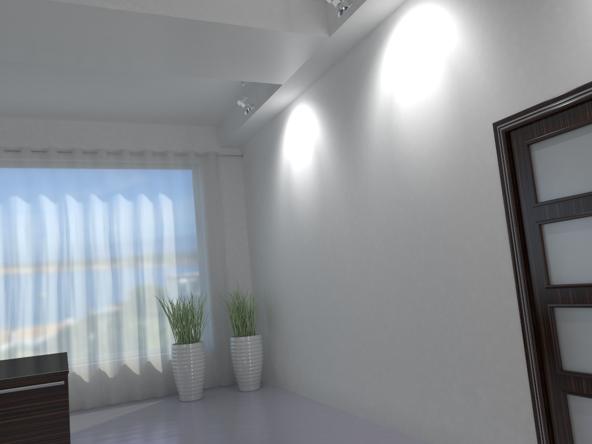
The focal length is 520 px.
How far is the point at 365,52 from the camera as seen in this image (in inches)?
169

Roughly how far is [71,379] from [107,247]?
1583mm

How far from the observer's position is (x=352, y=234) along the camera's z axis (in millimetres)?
4588

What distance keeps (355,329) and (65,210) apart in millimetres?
3846

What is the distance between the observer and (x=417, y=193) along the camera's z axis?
3.74 metres

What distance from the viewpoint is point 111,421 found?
5.30 m

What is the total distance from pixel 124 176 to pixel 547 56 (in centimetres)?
518

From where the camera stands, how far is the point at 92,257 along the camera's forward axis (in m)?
6.28

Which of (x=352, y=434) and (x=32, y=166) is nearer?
(x=352, y=434)

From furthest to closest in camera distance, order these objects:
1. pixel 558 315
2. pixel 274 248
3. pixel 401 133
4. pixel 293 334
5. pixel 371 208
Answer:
pixel 274 248, pixel 293 334, pixel 371 208, pixel 401 133, pixel 558 315

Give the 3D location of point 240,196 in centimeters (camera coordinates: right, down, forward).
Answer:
(-78, -36, 723)

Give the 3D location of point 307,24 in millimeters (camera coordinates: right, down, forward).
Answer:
(96, -1599, 4168)

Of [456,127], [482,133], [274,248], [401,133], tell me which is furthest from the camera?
[274,248]

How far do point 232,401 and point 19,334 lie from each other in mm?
2539

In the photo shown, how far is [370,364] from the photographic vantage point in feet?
14.4

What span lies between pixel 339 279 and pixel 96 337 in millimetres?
3202

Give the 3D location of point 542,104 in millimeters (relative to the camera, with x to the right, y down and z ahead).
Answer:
(1310, -627, 2744)

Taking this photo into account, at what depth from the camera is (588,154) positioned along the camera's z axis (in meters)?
2.57

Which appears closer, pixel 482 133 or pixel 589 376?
pixel 589 376

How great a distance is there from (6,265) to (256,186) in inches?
121

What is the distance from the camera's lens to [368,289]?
4.38 meters

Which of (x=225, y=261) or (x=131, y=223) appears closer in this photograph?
(x=131, y=223)

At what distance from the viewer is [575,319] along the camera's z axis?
2.66 m
